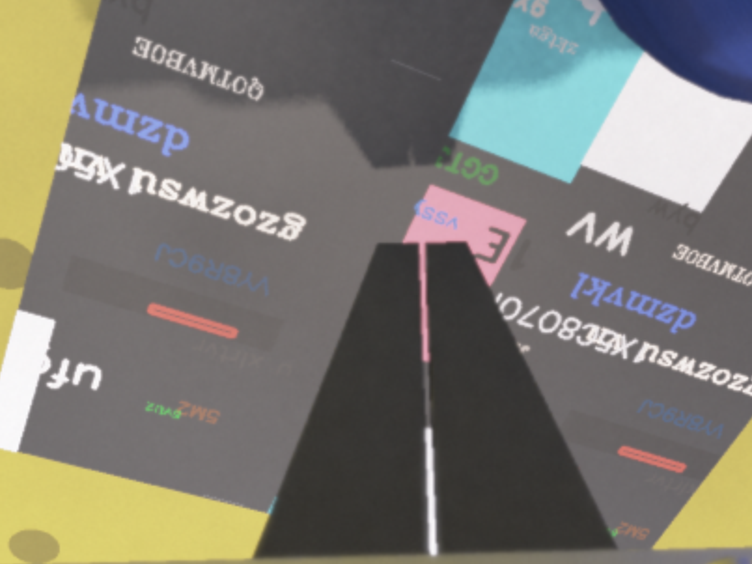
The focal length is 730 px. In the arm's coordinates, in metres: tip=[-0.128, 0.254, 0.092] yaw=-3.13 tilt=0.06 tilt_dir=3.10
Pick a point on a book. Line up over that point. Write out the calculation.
Book: pixel (415, 92)
Where the gripper would land: (412, 195)
Gap right in the picture ≈ 0.001 m
Gap up in the picture ≈ 0.018 m
Picture right, in the arm's axes = (cos(yaw), sin(yaw)) = (cos(-3.13), sin(-3.13)) = (-1.000, -0.012)
Picture up, in the arm's axes = (-sin(yaw), cos(yaw)) = (0.012, -1.000)
Move = gap right * picture right + gap up * picture up = 0.001 * (-1.000, -0.012) + 0.018 * (0.012, -1.000) = (-0.001, -0.018) m
Goal = tip + move = (-0.128, 0.254) + (-0.001, -0.018) = (-0.129, 0.236) m
Distance to move = sqrt((-0.001)^2 + (-0.018)^2) = 0.018 m
Already lined up (within 0.02 m)? 0.018 < 0.02, so yes
